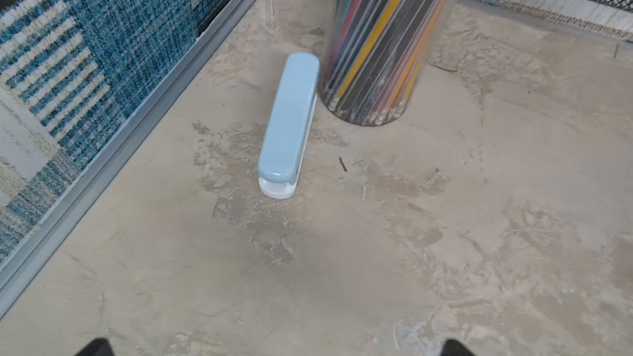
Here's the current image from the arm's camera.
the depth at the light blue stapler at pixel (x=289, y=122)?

Depth: 25.4 cm.

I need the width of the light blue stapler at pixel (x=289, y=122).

3.2 cm or so.

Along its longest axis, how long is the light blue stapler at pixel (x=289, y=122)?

I'd guess 11.9 cm.

